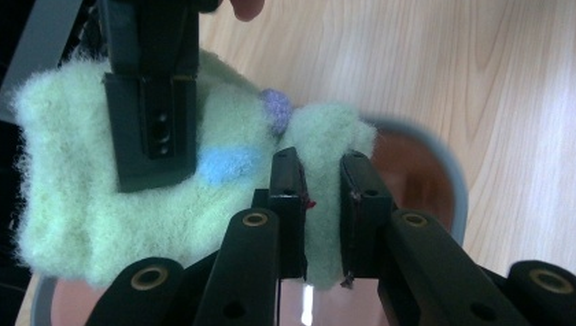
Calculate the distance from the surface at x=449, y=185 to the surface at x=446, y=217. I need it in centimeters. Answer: I get 2.1 centimeters.
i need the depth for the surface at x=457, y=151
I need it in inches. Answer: Roughly 7.7 inches.
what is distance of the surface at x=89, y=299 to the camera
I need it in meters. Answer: That's 0.249 meters.
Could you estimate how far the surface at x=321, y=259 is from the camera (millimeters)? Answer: That's 87 millimeters.
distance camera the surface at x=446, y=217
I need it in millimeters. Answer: About 190 millimeters.
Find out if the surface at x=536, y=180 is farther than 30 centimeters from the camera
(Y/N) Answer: N
